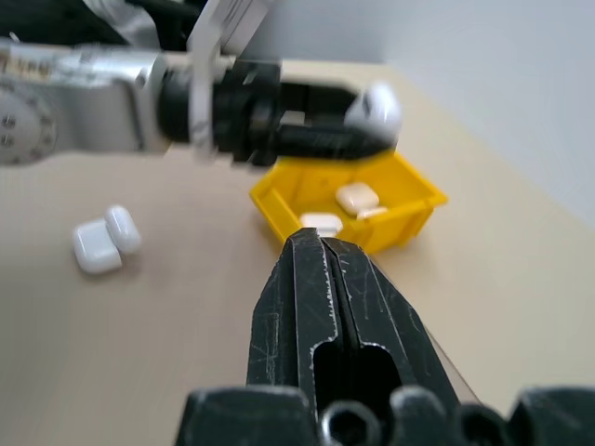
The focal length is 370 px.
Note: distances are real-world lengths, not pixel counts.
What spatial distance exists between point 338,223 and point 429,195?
0.342 ft

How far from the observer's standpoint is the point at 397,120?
22.7 cm

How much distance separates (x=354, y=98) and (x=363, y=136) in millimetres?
41

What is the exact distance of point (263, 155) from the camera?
0.23 metres

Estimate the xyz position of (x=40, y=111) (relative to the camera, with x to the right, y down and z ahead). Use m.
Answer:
(-0.147, -0.064, 0.212)

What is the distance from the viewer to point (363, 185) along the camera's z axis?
45.3 centimetres

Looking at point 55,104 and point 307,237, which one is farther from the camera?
point 55,104

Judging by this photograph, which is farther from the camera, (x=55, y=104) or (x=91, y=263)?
(x=91, y=263)

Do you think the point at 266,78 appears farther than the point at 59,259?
No

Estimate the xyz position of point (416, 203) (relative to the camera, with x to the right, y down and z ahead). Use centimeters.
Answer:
(12.7, -1.9, 37.7)

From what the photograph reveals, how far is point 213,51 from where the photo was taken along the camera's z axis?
205 millimetres

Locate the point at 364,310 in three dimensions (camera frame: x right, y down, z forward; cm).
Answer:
(1.3, 1.6, 6.4)

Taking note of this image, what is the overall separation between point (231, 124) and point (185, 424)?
19.4 centimetres

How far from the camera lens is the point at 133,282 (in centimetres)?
32.2

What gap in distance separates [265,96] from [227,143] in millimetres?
37

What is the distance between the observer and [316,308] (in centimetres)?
6.3

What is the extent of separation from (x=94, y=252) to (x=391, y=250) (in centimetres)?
30.8

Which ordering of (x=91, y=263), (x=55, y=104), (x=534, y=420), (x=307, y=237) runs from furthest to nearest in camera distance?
(x=91, y=263) > (x=55, y=104) > (x=307, y=237) > (x=534, y=420)

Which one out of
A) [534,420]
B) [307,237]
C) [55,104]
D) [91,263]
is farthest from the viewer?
[91,263]

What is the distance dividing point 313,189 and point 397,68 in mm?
546

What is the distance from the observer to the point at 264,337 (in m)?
0.06

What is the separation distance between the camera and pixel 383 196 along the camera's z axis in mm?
442

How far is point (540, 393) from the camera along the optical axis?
0.157ft
